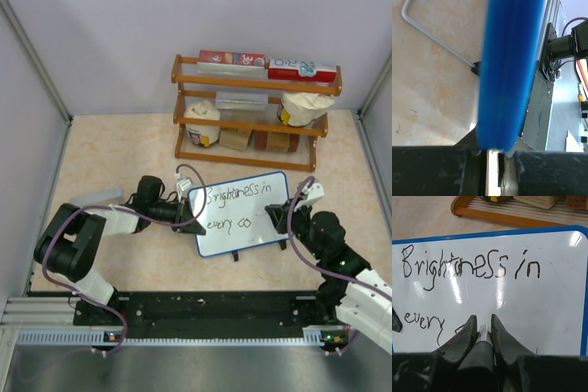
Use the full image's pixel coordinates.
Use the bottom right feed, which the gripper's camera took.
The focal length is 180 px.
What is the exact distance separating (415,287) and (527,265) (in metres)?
0.165

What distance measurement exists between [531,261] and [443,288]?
12.4cm

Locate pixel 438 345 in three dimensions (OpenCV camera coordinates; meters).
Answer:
(-0.079, 0.079, 0.268)

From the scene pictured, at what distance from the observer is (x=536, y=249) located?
196 mm

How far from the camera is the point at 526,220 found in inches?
14.97

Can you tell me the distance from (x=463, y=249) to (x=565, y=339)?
0.165m

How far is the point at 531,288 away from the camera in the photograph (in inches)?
8.09

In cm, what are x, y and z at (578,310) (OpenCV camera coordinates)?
(9.7, 1.8, 19.2)

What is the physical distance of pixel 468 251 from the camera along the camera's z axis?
224 millimetres

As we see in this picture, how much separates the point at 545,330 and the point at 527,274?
0.069m

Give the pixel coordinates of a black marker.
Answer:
(479, 366)

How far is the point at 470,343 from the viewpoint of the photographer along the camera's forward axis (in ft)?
0.323

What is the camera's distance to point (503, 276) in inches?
8.44

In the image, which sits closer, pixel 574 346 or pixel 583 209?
pixel 574 346

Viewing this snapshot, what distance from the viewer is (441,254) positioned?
0.237m

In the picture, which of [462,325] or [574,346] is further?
[462,325]

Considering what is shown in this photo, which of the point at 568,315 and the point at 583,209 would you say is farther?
the point at 583,209

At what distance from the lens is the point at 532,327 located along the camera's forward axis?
8.38 inches
